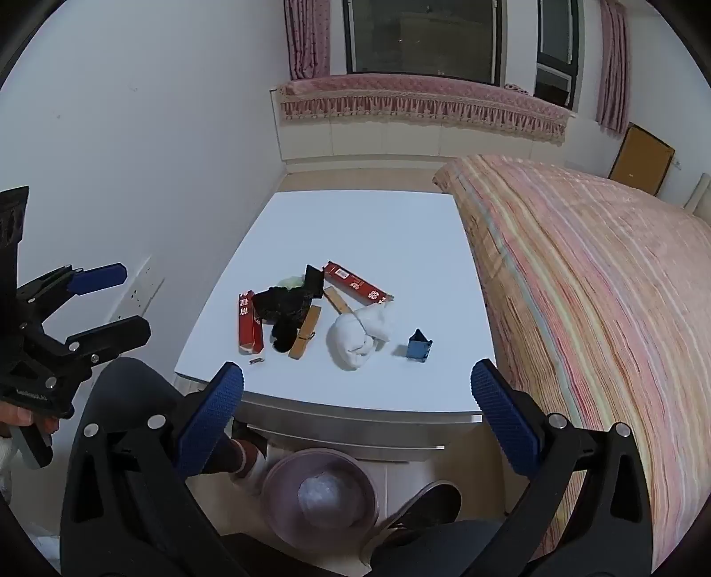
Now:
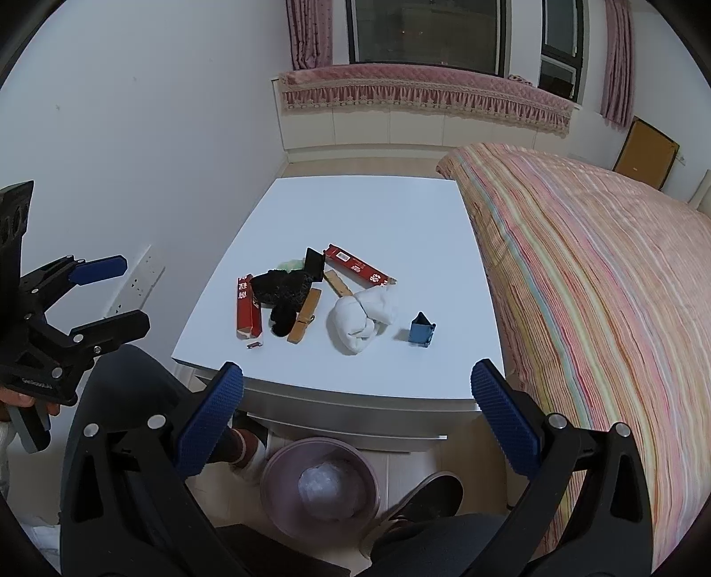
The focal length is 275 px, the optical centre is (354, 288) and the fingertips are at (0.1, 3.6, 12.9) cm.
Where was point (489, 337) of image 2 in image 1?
[484, 353]
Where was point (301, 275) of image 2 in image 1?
[301, 292]
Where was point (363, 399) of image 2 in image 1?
[362, 412]
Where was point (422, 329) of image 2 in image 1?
[420, 345]
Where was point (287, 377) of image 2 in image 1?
[288, 392]
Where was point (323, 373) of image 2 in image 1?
[323, 388]
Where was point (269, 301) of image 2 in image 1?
[271, 317]
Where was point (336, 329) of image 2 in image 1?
[336, 346]
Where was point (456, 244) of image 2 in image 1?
[452, 261]
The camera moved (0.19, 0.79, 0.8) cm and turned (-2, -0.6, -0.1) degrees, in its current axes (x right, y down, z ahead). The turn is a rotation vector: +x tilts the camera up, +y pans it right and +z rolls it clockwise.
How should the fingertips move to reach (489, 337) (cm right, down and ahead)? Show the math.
Match in image 1: (484, 353)
Lens distortion: too large to triangulate
Depth by eye ≈ 24.8 cm
Right of the camera ≈ 13.4 cm
Down from the camera ≈ 5.0 cm
From the fingertips = (right, down, depth) - fingertips = (13.4, 5.0, 24.8) - (0.1, 3.6, 12.9) = (13.3, 1.4, 11.9) cm
Between the fingers? no
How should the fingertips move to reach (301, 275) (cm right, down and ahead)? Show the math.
Match in image 1: (301, 292)
Lens distortion: small
With the camera's turn undone = (301, 292) rotated by (2, 0.6, 0.1) degrees = (304, 282)
Parallax in y = 282 - 275 = 7 px, too small to triangulate
Depth by eye ≈ 27.9 cm
Right of the camera = (x - centre x) × depth / focal length = (301 - 354) × 27.9 / 275 = -5.4 cm
Down from the camera = (y - centre y) × depth / focal length = (275 - 288) × 27.9 / 275 = -1.3 cm
From the fingertips = (right, down, depth) - fingertips = (-5.4, -1.3, 27.9) - (0.1, 3.6, 12.9) = (-5.5, -4.9, 15.0) cm
Between the fingers? no
